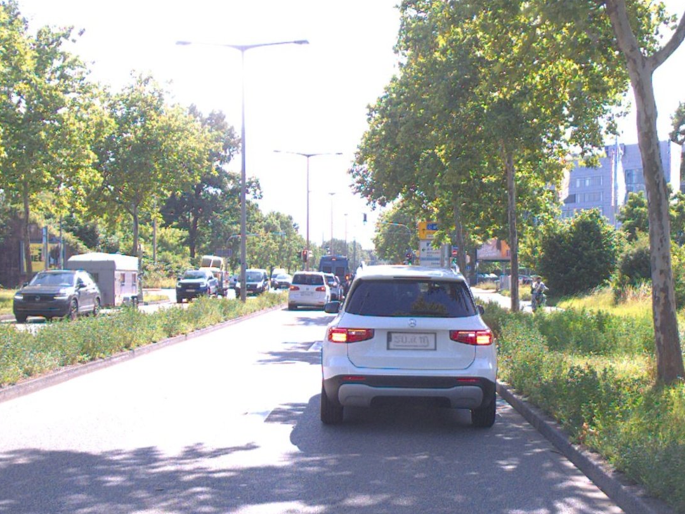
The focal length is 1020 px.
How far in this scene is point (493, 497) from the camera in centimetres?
712

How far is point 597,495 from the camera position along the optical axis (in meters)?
7.31

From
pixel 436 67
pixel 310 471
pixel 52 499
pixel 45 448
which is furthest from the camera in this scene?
pixel 436 67

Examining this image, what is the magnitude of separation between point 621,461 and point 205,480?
10.3 feet

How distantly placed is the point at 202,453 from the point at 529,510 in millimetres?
3272

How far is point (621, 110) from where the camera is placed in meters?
30.1

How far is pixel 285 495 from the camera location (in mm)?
7299

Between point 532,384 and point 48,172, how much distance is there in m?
34.1

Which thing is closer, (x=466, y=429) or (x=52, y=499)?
(x=52, y=499)

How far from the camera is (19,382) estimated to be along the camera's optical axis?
12.9 metres

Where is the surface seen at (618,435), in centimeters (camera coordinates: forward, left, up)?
(854, -234, -144)

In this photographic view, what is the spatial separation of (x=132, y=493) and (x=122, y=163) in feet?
170

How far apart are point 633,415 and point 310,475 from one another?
12.6ft

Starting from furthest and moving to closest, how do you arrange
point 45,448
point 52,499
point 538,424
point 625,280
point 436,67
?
point 625,280 → point 436,67 → point 538,424 → point 45,448 → point 52,499

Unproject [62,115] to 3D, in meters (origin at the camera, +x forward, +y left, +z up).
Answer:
(40.14, 10.71, 5.15)

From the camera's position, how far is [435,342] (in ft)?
32.7

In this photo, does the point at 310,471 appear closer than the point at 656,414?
Yes

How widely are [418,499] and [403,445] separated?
87.3 inches

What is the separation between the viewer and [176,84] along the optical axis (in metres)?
62.5

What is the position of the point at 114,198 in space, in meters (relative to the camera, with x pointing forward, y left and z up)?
(60.49, 13.21, 3.23)

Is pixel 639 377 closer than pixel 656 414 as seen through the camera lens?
No

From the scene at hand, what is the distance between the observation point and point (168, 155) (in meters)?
58.4

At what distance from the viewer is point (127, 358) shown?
713 inches
